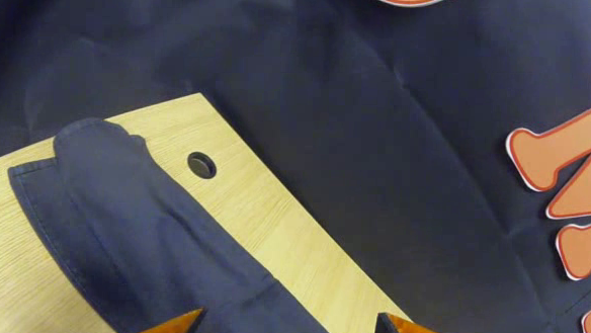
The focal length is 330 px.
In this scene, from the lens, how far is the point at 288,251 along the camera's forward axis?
1.810 ft

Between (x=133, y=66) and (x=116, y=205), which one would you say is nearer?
(x=116, y=205)

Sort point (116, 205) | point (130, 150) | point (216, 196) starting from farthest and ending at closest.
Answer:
point (216, 196), point (130, 150), point (116, 205)

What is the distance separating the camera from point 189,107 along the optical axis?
24.92 inches

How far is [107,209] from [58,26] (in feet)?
1.81

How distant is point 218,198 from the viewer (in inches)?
20.46

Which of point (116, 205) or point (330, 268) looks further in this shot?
point (330, 268)

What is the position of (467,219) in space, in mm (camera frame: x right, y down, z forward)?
(308, 103, 517)

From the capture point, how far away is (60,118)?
0.66 m

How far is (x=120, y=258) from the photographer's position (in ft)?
1.04

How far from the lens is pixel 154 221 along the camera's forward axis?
0.38m

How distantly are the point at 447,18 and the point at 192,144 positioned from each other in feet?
1.61

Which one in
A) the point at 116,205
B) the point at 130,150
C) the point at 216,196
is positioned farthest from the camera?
the point at 216,196

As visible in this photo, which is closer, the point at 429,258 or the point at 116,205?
the point at 116,205

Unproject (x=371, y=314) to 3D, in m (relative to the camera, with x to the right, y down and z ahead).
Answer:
(0.157, 0.339, 0.583)

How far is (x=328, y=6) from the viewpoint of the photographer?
1.619 ft

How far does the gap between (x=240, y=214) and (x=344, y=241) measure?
0.847 ft

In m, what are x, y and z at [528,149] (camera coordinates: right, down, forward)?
(0.364, -0.037, 0.412)

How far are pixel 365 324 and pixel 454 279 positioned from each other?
21.2cm

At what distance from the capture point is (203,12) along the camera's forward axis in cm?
58.7

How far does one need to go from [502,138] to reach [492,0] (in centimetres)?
24.4

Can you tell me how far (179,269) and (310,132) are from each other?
37.1 centimetres

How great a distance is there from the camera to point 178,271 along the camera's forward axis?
1.181 feet
